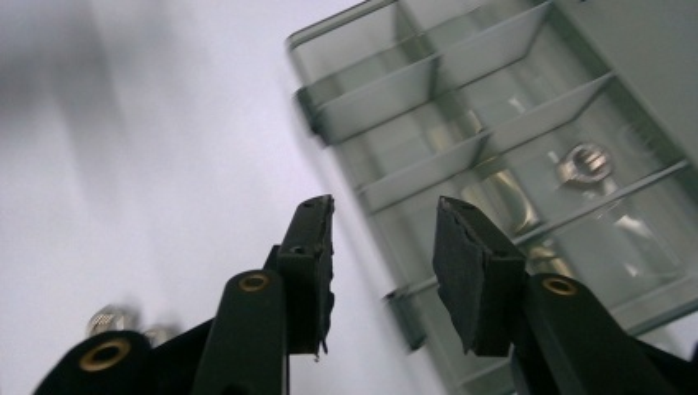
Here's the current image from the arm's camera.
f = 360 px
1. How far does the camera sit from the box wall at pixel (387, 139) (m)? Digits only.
0.212
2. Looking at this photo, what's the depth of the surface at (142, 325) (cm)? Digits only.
20.4
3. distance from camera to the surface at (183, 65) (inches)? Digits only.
10.0
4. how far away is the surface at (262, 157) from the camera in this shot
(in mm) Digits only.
222
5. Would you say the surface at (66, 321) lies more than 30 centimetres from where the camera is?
no
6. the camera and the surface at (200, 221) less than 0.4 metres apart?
yes
